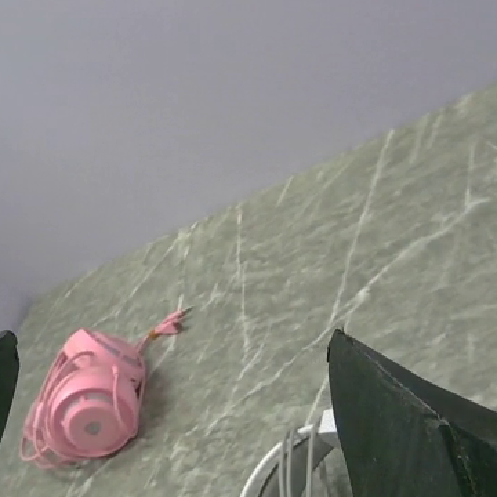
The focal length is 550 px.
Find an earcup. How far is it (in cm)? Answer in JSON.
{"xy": [93, 407], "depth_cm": 59.1}
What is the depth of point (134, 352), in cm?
67.6
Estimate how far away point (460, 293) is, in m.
0.477
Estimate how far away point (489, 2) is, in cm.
57.6
